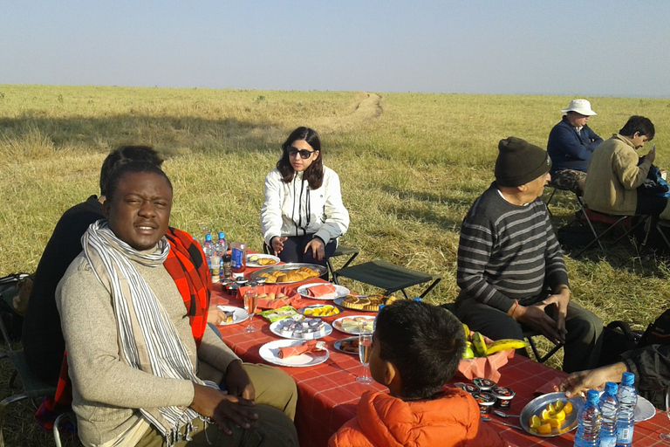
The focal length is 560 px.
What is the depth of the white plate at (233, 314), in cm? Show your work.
Edges: (218, 306), (248, 317)
True size ≈ 18.9 cm
Size in pixels = sqrt((248 - 218)^2 + (317 - 306)^2) = 32 px
Depth = focal length * true size / size in pixels = 560 * 18.9 / 32 = 330.8 cm
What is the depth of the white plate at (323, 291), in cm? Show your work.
Edges: (296, 291), (350, 291)
True size ≈ 34.0 cm
Size in pixels = 350 - 296 = 54 px
Depth = focal length * true size / size in pixels = 560 * 34.0 / 54 = 352.6 cm
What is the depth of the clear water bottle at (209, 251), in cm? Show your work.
Edges: (207, 233), (210, 268)
True size ≈ 25.9 cm
Size in pixels = sqrt((210 - 207)^2 + (268 - 233)^2) = 35 px
Depth = focal length * true size / size in pixels = 560 * 25.9 / 35 = 414.4 cm
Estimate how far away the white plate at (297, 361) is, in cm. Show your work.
Edges: (258, 353), (329, 353)
True size ≈ 34.2 cm
Size in pixels = 329 - 258 = 71 px
Depth = focal length * true size / size in pixels = 560 * 34.2 / 71 = 269.7 cm
